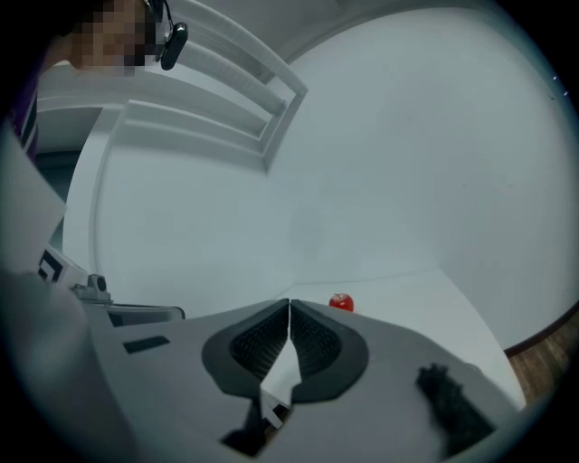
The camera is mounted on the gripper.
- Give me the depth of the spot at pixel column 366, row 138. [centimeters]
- 53.9 centimeters
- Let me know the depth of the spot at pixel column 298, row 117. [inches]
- 29.8 inches
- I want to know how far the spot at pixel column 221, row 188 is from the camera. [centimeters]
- 66.5 centimeters
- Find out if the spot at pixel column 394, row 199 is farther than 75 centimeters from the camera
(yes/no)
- no
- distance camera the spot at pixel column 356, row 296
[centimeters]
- 50.1 centimeters
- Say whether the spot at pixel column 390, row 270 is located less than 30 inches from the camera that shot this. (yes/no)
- yes
